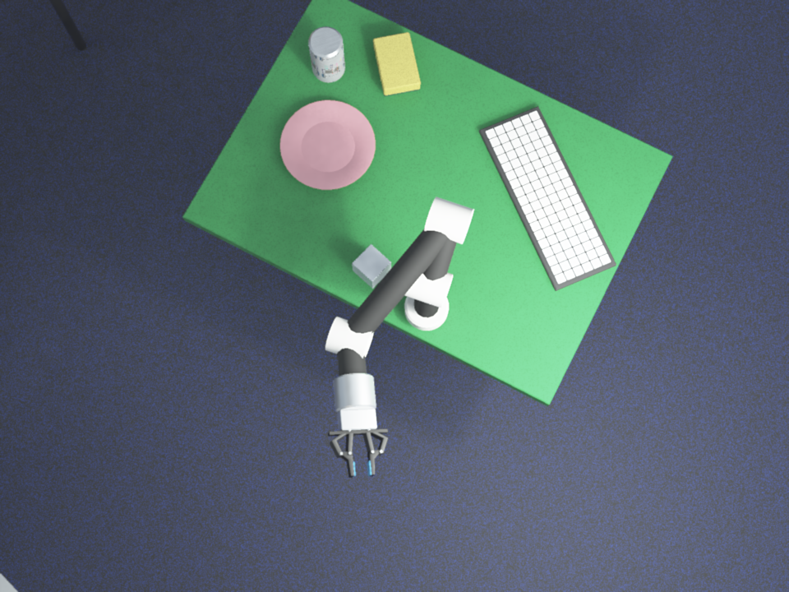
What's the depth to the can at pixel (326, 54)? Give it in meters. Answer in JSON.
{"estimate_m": 2.3}

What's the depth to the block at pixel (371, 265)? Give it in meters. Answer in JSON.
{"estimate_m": 2.3}

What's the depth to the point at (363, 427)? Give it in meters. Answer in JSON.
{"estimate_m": 2.1}

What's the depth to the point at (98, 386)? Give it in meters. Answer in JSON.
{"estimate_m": 3.0}

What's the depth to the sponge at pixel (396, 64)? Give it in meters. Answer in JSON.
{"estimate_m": 2.4}

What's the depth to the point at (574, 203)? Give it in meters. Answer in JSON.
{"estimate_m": 2.3}

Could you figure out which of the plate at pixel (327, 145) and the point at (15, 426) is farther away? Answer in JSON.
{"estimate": "point at (15, 426)"}

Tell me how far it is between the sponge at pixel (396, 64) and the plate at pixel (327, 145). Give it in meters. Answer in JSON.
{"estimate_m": 0.2}

